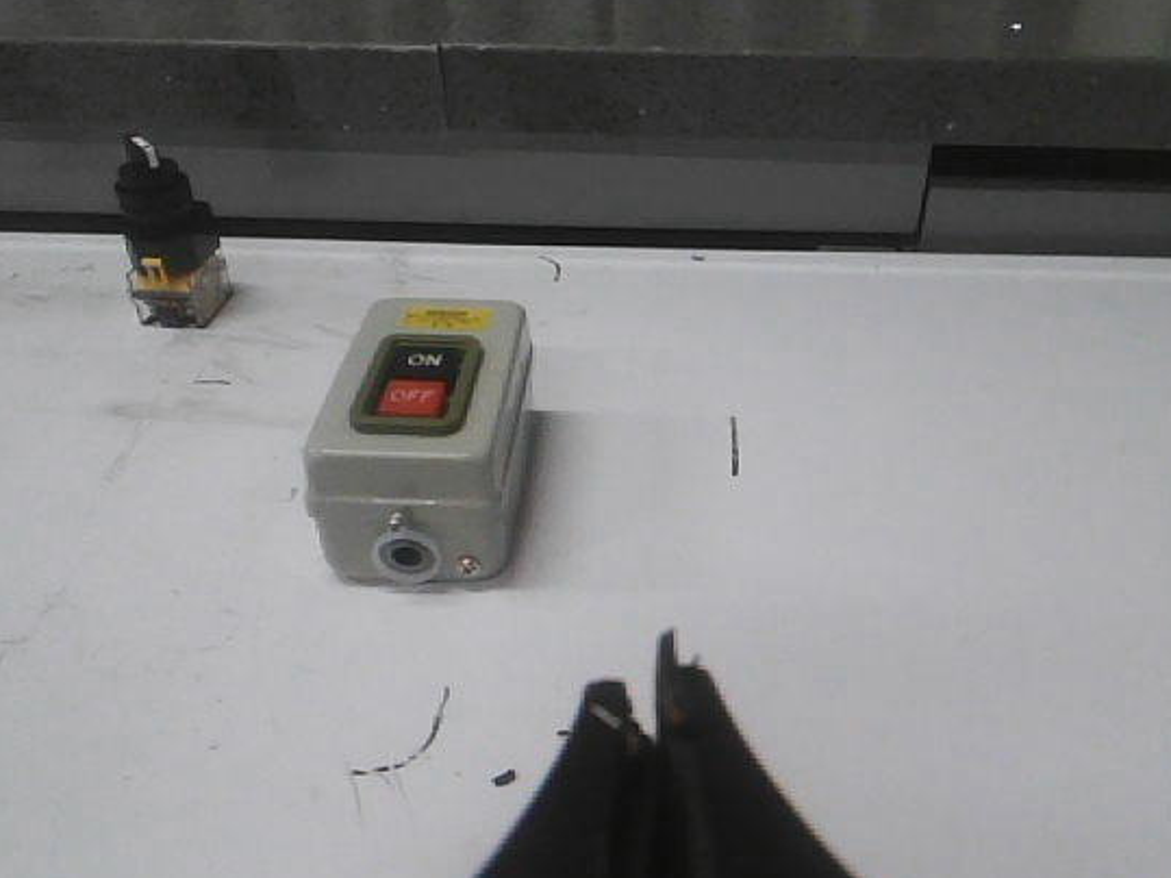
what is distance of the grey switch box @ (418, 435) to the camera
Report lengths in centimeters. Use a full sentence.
In this image, the depth of the grey switch box @ (418, 435) is roughly 31.0 cm.
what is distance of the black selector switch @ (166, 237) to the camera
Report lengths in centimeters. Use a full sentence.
In this image, the depth of the black selector switch @ (166, 237) is roughly 43.7 cm.
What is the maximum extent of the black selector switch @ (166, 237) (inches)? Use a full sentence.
The physical length of the black selector switch @ (166, 237) comes to roughly 2.8 in.
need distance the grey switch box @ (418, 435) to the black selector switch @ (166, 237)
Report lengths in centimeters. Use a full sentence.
The segment joining the grey switch box @ (418, 435) and the black selector switch @ (166, 237) has a length of 19.8 cm.
